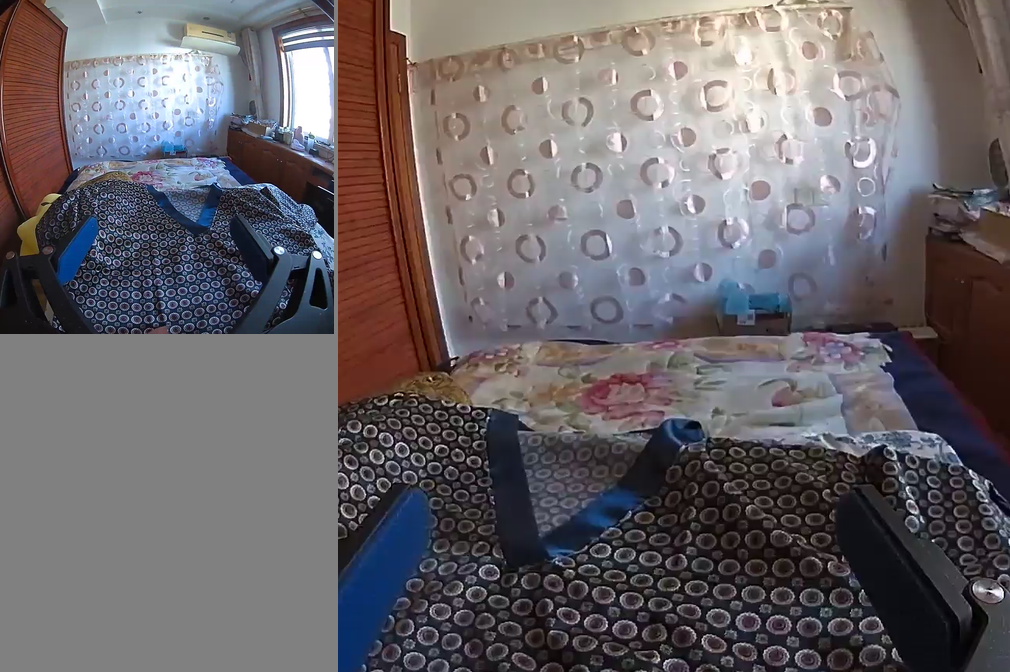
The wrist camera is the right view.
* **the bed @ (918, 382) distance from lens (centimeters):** 117
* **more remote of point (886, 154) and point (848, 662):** point (886, 154)
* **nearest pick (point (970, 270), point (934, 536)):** point (934, 536)
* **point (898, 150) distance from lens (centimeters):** 194
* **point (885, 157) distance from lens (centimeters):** 195
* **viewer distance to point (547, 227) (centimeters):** 214
